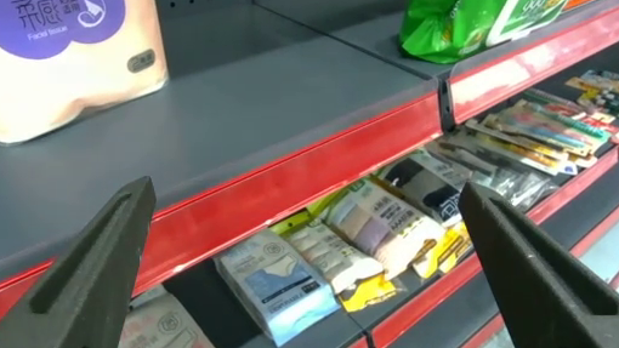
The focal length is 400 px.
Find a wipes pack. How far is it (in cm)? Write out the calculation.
Pixel: (282, 289)
Opposite edges: (245, 306), (305, 262)
Apparent size = √((305 − 245)² + (306 − 262)²) = 74 px
Physical size ≈ 12.6 cm
Depth = focal length × physical size / apparent size = 400 × 12.6 / 74 = 68.1 cm
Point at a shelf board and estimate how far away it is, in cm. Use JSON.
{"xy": [271, 121], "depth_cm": 30.1}
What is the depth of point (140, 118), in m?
0.316
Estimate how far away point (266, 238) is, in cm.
75.1
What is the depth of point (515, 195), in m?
0.808
